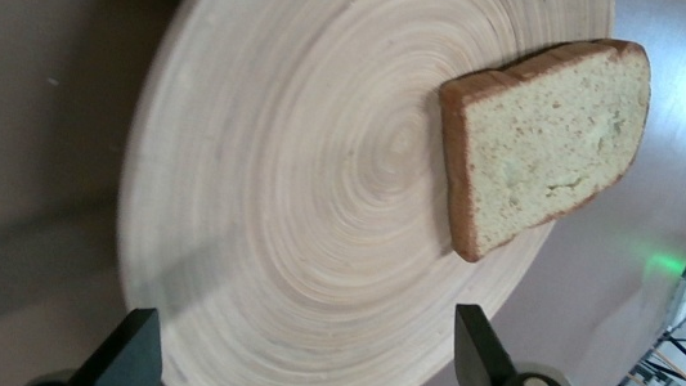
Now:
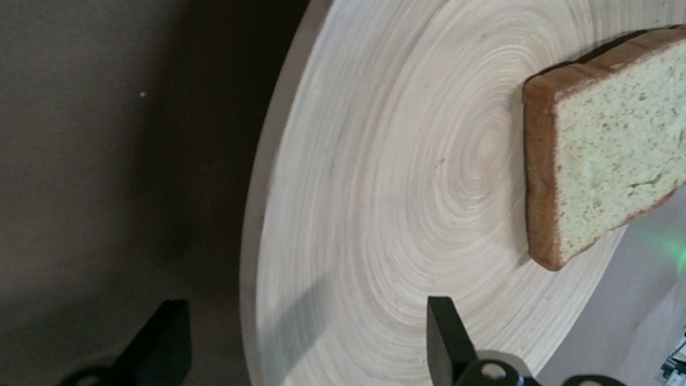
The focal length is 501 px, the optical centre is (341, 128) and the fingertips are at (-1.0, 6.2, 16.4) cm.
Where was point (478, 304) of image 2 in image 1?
[395, 288]
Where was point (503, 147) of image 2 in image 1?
[420, 145]
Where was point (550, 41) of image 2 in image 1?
[468, 49]
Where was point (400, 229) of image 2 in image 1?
[307, 213]
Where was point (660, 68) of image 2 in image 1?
[574, 79]
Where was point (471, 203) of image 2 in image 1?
[386, 195]
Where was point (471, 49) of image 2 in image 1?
[378, 53]
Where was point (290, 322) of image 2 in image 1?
[173, 279]
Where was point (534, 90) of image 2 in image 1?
[447, 93]
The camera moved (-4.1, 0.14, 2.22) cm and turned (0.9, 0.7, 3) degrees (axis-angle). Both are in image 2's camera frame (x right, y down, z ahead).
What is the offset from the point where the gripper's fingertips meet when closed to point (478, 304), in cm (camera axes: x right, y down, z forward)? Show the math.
In image 1: (395, 288)
Lens distortion: small
Corrected for the turn = (395, 288) rotated by (-0.9, -0.7, -3) degrees = (398, 294)
Parallax in x = 398 - 478 = -80 px
Pixels from centre = 398 - 341 = 57 px
Depth = (focal length × move right - pixels from centre × move ahead) / parallax = (501 × (-4.1) - 57 × 2.22) / (-80) = (-2054.1 - 126.54) / (-80) = -2180.64 / (-80) = 27.3 cm
Right of the camera ≈ 7.5 cm
Down from the camera ≈ 9.7 cm
Offset = (right, down, depth) - fingertips = (7.5, 9.7, 27.3) - (-1.0, 6.2, 16.4) = (8.5, 3.5, 10.9) cm
If I closed now, would that point be between the fingertips? no
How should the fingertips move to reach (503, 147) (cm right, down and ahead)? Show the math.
In image 1: (420, 145)
Lens distortion: small
Corrected for the turn = (420, 145) rotated by (-0.9, -0.7, -3) degrees = (415, 149)
Parallax in x = 415 - 503 = -88 px
Pixels from centre = 415 - 341 = 74 px
Depth = (focal length × move right - pixels from centre × move ahead) / parallax = (501 × (-4.1) - 74 × 2.22) / (-88) = (-2054.1 - 164.28) / (-88) = -2218.38 / (-88) = 25.2 cm
Right of the camera = (x - centre x) × depth / focal length = (503 - 341) × 25.2 / 501 = 8.1 cm
Down from the camera = (y - centre y) × depth / focal length = (147 - 128) × 25.2 / 501 = 1.0 cm
Offset = (right, down, depth) - fingertips = (8.1, 1.0, 25.2) - (-1.0, 6.2, 16.4) = (9.1, -5.2, 8.8) cm
If I closed now, would that point be between the fingertips? no
